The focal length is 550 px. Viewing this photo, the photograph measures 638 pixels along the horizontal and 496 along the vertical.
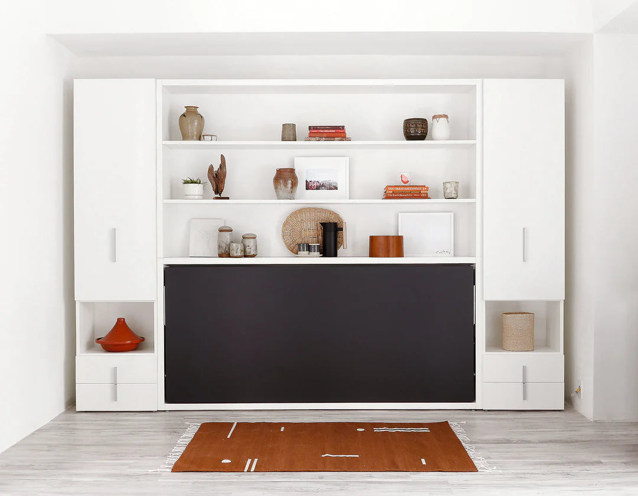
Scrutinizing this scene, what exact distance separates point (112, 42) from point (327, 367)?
251 centimetres

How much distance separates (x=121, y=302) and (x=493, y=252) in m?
2.58

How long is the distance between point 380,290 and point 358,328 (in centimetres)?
28

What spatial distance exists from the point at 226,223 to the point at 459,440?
2.07 m

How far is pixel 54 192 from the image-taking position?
11.4 ft

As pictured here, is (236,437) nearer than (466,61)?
Yes

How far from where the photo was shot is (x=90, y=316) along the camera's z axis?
3.85 metres

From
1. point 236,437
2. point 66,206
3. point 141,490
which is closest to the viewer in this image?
point 141,490

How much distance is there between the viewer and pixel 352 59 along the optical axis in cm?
387

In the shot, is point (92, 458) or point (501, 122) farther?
point (501, 122)

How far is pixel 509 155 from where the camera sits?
352cm

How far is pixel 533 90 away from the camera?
11.5ft

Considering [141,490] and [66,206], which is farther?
[66,206]

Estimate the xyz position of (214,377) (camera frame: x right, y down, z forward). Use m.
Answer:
(-0.68, 0.84, 3.55)

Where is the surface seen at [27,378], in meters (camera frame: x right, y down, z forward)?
(-1.68, 0.75, 3.17)

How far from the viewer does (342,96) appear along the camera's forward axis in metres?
3.88

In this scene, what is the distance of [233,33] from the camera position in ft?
11.1

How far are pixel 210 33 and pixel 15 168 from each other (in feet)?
4.53

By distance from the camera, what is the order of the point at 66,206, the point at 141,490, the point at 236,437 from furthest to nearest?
the point at 66,206 → the point at 236,437 → the point at 141,490

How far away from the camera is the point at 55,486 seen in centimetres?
252

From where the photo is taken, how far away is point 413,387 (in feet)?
11.6

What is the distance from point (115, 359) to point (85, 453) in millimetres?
761

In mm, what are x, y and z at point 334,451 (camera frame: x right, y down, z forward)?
(82, 1064, 2883)
